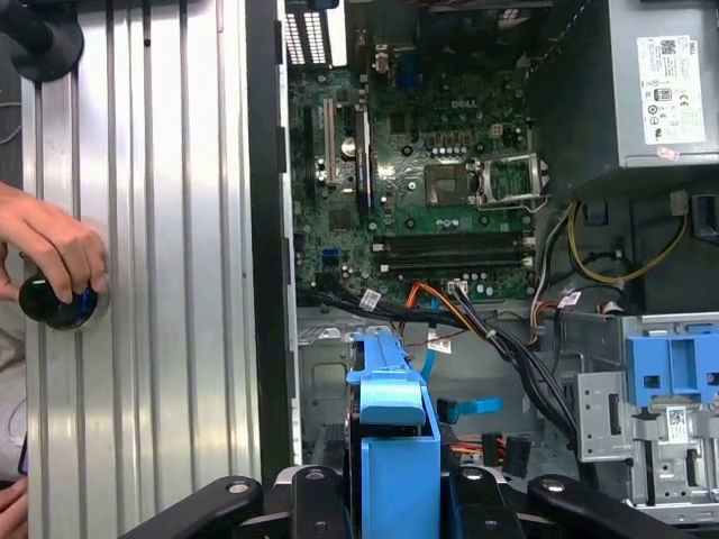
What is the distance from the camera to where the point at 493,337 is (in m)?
0.389

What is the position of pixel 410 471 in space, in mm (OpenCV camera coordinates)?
(14, 53, 119)

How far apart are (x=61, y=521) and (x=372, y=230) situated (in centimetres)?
44.4

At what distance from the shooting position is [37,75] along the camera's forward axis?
47.5cm

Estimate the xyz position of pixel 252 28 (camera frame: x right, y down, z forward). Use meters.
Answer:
(-0.071, -0.167, 0.299)

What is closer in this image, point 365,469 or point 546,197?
point 365,469

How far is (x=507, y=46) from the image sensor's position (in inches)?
14.54

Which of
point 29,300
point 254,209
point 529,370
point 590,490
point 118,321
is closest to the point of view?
point 590,490

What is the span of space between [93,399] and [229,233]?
227 millimetres

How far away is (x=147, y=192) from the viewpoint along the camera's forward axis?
1.557ft

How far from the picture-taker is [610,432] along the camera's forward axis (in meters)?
0.302

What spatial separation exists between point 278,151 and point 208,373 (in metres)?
0.272

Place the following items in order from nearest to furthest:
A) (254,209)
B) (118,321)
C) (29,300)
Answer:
(254,209), (29,300), (118,321)

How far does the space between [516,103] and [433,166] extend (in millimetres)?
109

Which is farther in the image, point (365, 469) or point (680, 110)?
point (680, 110)

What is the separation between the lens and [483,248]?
444 millimetres

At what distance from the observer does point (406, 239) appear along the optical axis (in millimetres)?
446

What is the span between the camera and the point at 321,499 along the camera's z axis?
0.325ft

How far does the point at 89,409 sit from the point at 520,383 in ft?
1.480

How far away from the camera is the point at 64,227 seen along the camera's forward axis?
16.68 inches

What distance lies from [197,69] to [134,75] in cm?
6.9

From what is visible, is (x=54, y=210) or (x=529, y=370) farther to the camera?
(x=54, y=210)

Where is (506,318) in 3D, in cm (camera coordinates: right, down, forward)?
(15.2, 4.5, 45.3)
